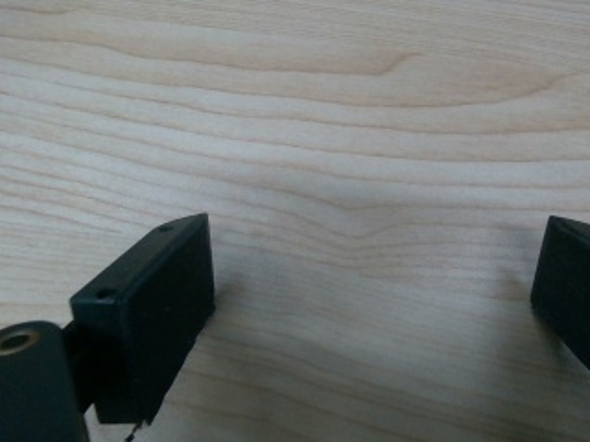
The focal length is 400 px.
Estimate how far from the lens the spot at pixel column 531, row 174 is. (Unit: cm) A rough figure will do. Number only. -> 12
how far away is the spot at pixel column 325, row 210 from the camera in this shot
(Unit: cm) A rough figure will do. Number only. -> 12
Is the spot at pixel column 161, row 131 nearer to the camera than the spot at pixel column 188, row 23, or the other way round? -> spot at pixel column 161, row 131
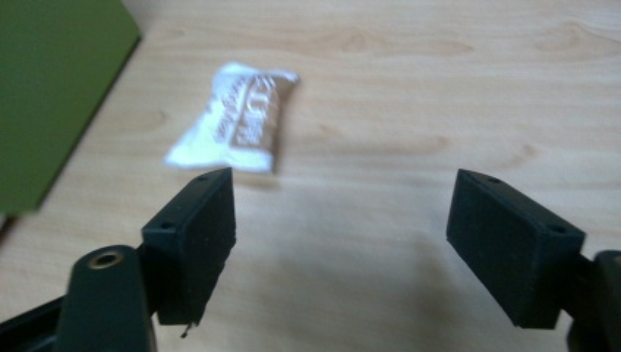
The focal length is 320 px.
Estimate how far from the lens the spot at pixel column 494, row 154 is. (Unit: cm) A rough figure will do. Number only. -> 13
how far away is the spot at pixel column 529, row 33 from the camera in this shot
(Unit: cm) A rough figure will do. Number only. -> 16
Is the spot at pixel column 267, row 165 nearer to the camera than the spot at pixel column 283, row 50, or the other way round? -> spot at pixel column 267, row 165
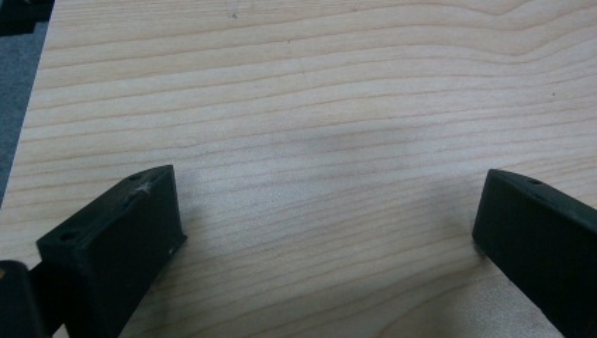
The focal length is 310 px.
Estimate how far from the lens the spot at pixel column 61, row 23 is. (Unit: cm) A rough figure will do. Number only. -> 14
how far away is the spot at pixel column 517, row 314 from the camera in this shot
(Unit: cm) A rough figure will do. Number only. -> 9
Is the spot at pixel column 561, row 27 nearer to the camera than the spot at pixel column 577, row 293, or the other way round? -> spot at pixel column 577, row 293
